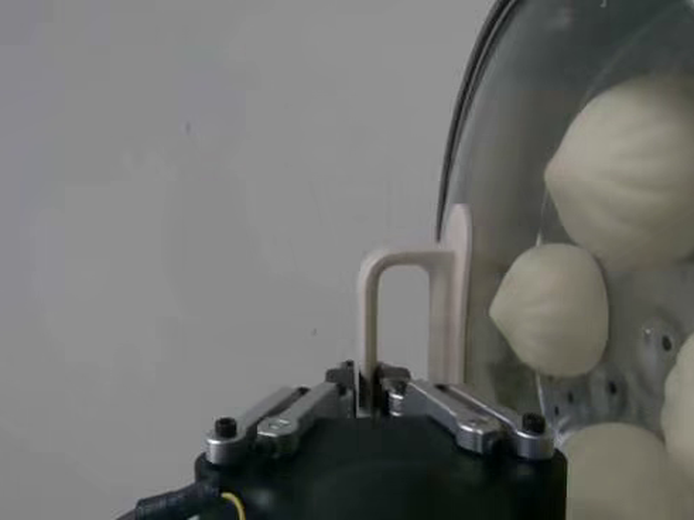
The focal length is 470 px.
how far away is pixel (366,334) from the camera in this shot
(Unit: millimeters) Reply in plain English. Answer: Looking through the camera, pixel (366,334) is about 227 mm away.
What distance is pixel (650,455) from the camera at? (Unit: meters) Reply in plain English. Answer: The camera is separated from pixel (650,455) by 0.194 m.
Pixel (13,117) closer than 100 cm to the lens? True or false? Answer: True
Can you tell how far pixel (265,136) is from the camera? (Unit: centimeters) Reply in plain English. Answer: Measured from the camera, pixel (265,136) is 49.6 cm away.
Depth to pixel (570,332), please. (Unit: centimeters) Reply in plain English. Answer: The depth of pixel (570,332) is 24.7 cm.
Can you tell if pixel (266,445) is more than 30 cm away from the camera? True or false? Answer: False
